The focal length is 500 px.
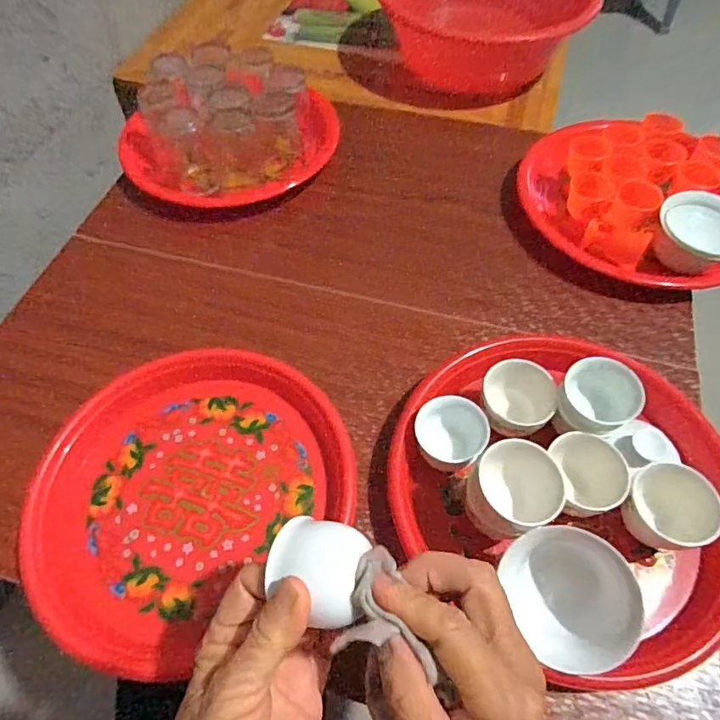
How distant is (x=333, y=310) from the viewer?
0.494 metres

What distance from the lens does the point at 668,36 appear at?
1665mm

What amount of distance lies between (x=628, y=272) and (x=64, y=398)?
1.754 ft

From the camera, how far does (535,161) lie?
0.555 metres

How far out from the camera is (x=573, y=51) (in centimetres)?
196.5

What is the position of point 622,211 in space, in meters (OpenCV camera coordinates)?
(0.256, -0.144, 0.488)

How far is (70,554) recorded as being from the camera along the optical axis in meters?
0.365

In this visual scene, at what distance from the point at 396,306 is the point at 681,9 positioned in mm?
1827

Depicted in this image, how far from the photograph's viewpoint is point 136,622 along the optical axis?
34.4cm

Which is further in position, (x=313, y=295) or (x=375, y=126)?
(x=375, y=126)

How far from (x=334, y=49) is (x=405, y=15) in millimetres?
130

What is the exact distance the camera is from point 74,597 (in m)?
0.344

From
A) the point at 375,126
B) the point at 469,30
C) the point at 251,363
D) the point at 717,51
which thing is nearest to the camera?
the point at 251,363

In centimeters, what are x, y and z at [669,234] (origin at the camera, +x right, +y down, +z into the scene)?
(28.8, -11.7, 46.8)

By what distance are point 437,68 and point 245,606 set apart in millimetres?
806

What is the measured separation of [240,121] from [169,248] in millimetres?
162

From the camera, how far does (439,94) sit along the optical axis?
803 millimetres

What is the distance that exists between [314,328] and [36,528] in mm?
272

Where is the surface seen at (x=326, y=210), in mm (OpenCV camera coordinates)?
(-38, -170, 569)

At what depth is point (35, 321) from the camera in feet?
1.589

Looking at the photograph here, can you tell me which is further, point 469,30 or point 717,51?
point 717,51

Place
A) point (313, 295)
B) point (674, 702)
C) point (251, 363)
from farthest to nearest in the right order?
point (313, 295)
point (251, 363)
point (674, 702)
